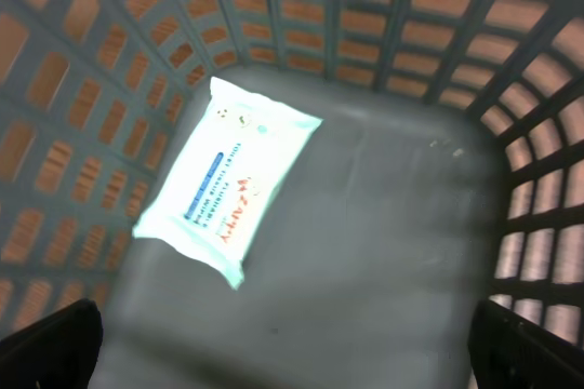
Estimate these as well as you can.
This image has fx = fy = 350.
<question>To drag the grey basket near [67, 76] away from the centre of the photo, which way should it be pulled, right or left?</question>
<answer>left</answer>
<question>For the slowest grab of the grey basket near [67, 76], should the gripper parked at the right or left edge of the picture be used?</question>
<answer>right</answer>
